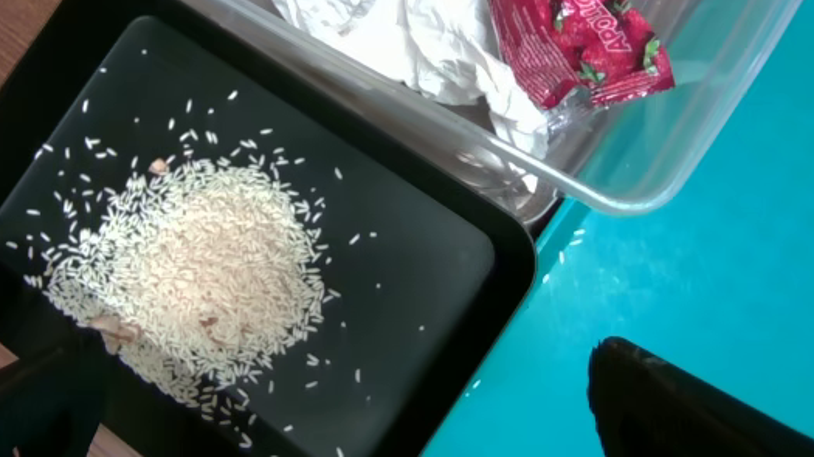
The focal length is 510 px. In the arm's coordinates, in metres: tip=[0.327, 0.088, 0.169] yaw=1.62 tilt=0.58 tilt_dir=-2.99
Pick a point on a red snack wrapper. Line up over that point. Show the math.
Red snack wrapper: pixel (579, 39)
Where the gripper would land: (372, 283)
Error right in the image ≈ 0.088 m
Error up in the image ≈ 0.107 m
Image right, in the arm's axes = (cos(yaw), sin(yaw)) = (cos(1.62), sin(1.62)) = (-0.049, 0.999)
Image up, in the arm's axes = (-sin(yaw), cos(yaw)) = (-0.999, -0.049)
Move = error right · image right + error up · image up = 0.088 · (-0.049, 0.999) + 0.107 · (-0.999, -0.049) = (-0.111, 0.083) m
New position = tip + move = (0.327, 0.088) + (-0.111, 0.083) = (0.216, 0.171) m
Distance to move = √((-0.111)² + 0.083²) = 0.139 m
Lined up before moving (within 0.02 m)? 0.139 ≥ 0.02, so no
